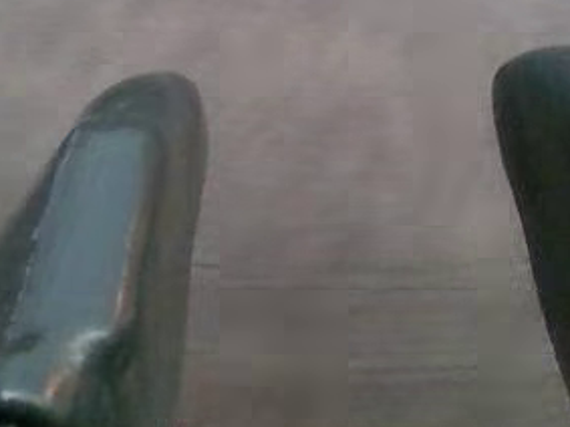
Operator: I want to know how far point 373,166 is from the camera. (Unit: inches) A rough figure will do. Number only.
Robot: 12
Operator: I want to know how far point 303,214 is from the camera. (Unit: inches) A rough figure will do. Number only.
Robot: 12
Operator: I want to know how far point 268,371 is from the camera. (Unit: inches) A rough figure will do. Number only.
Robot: 13
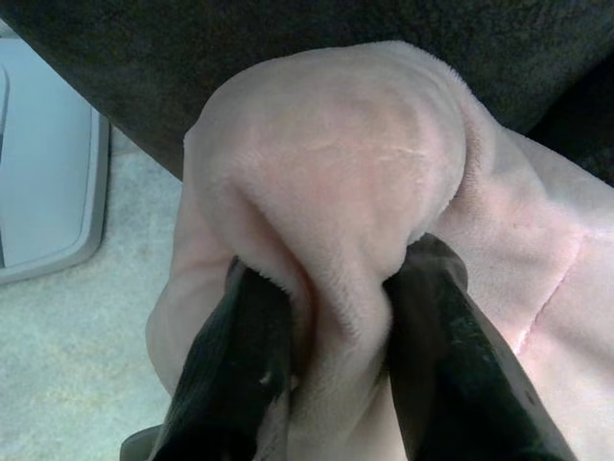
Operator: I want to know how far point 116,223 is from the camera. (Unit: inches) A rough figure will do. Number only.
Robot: 15
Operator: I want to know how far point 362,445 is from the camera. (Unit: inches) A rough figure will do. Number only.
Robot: 3
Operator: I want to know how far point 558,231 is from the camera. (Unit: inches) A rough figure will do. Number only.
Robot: 4
